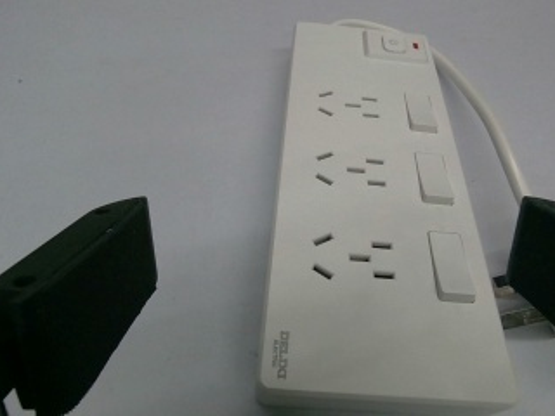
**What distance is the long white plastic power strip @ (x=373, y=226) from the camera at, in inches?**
roughly 6 inches

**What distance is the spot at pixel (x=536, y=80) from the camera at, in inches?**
roughly 10 inches

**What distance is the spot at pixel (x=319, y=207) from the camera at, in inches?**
roughly 6 inches

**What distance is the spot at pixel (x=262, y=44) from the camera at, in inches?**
roughly 10 inches

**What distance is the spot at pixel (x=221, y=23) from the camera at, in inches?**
roughly 11 inches

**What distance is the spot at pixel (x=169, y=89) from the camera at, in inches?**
roughly 9 inches

